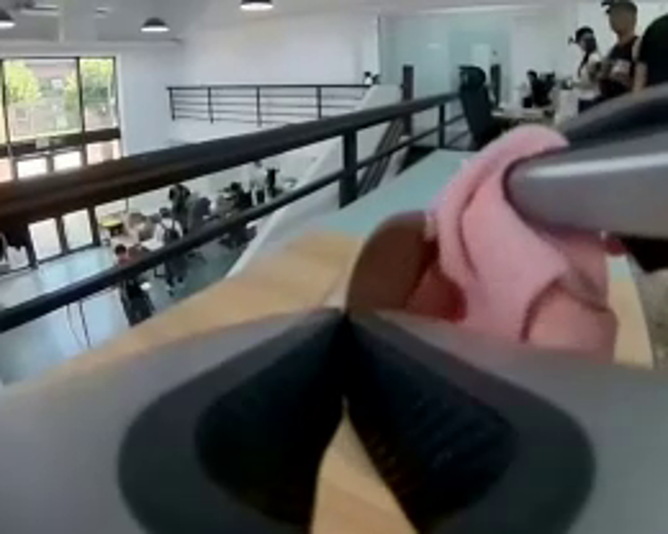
the spot at pixel (263, 52) camera distance (feet): 20.7
camera-to-cloth at (517, 242) distance (feet): 0.5
which nearer the spot at pixel (235, 62) vs the spot at pixel (16, 342): spot at pixel (16, 342)
